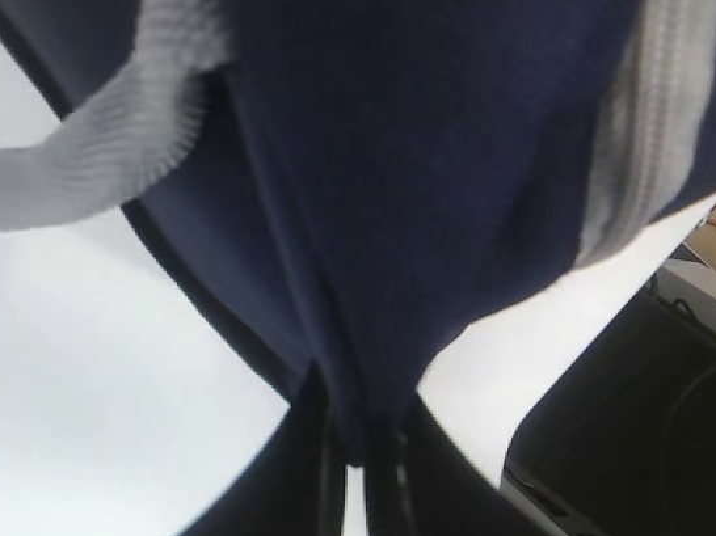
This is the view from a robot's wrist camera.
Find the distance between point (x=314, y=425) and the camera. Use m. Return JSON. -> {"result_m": 0.092}
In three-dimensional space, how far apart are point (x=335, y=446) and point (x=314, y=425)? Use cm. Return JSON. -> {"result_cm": 0.5}
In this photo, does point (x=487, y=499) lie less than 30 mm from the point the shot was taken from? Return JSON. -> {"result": false}
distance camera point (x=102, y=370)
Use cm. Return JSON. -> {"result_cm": 25.6}
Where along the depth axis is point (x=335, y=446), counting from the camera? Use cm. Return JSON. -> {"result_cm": 8.9}
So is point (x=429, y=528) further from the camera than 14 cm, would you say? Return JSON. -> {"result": false}
